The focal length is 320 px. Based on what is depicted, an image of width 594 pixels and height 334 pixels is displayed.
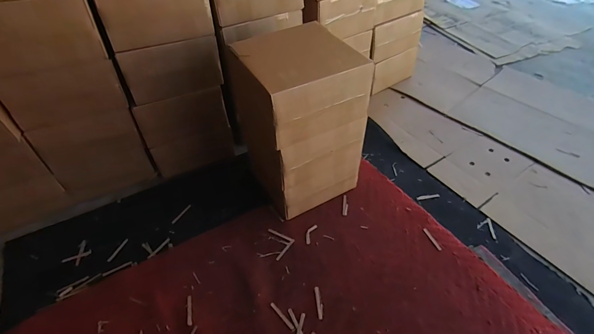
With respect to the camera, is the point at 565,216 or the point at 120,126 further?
the point at 565,216

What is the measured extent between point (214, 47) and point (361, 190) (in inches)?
23.55

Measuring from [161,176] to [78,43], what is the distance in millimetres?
456

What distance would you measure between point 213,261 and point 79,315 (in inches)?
12.64

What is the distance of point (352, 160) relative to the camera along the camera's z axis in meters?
0.920

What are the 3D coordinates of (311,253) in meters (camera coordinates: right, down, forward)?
(0.039, 0.232, 0.869)

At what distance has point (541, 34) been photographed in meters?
1.811

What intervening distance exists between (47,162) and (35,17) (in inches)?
15.18

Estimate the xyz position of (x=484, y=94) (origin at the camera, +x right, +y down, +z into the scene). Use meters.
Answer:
(0.816, -0.314, 1.408)

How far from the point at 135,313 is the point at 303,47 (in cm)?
73.9

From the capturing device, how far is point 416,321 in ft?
2.439

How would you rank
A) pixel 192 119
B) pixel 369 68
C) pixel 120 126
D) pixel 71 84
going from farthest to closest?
pixel 192 119 > pixel 120 126 > pixel 71 84 > pixel 369 68

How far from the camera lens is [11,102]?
747mm

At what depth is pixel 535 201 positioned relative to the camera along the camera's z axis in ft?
3.415

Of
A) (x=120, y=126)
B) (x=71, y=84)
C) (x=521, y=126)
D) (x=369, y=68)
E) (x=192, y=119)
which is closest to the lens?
(x=369, y=68)

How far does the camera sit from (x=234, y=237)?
922 millimetres

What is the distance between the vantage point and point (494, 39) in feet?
5.716

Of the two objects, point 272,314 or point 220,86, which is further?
point 220,86

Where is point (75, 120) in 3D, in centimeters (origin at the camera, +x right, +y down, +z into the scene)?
(-57.6, -12.1, 84.2)

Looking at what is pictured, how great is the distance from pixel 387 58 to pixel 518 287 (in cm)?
95.1

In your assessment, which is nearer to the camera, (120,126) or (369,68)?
(369,68)

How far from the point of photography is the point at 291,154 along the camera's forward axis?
30.03 inches

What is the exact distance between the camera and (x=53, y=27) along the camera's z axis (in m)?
0.697
